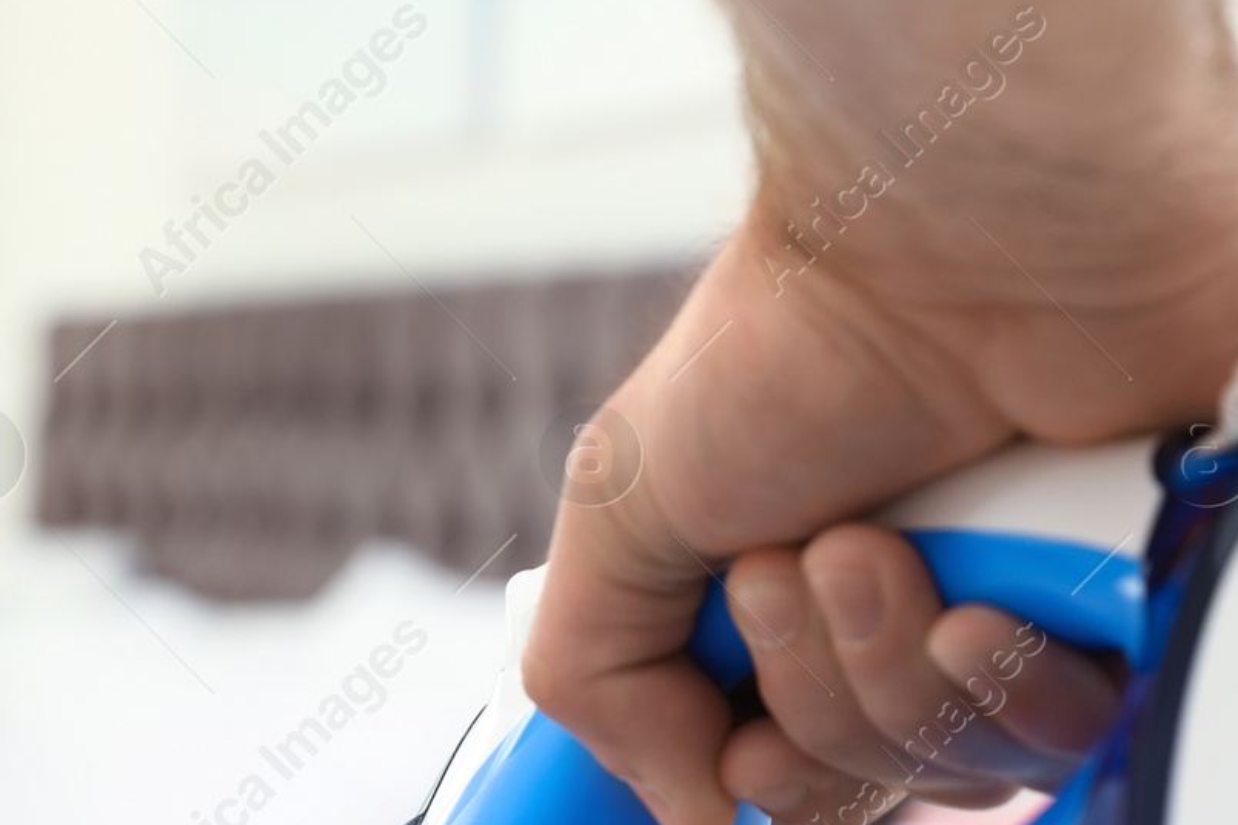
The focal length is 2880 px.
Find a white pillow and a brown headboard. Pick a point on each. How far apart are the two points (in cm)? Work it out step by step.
White pillow: pixel (180, 793), depth ~ 252.2 cm
Brown headboard: pixel (333, 424), depth ~ 317.5 cm
Offset across the image ~ 42.5 cm
Depth offset = 317.5 - 252.2 = 65.3 cm
Distance = sqrt(offset across the image**2 + depth offset**2) = sqrt(42.5**2 + 65.3**2) = 77.9 cm
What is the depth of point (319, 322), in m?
3.17
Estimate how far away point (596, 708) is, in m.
1.39
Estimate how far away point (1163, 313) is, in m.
1.25
